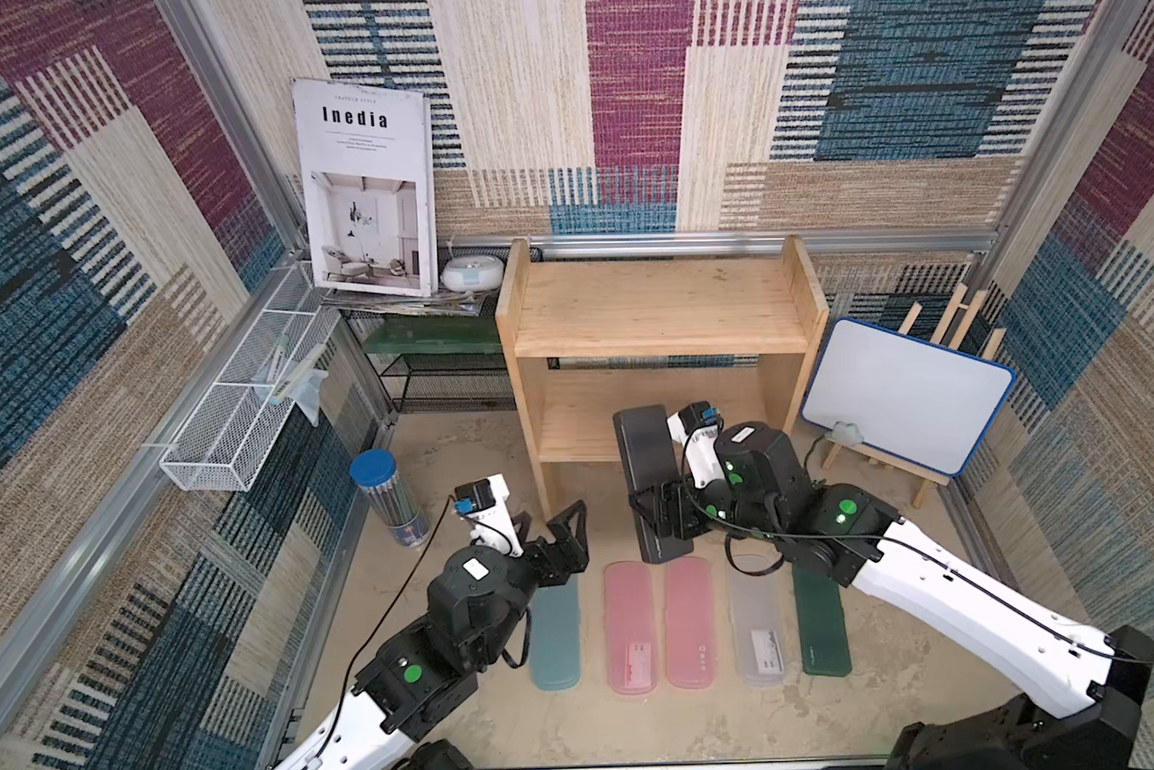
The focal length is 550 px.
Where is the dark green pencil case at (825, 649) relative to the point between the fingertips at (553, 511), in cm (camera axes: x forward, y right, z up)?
16.4, 40.0, -23.1
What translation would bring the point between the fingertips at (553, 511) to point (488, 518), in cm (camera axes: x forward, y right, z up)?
-10.7, -5.4, 0.3
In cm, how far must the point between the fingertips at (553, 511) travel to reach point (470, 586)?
21.9
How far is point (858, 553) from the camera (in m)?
0.470
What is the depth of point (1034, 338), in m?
0.907
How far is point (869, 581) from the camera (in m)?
0.479
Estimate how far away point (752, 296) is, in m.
0.769
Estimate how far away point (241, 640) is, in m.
0.809
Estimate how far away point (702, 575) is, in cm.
96.9
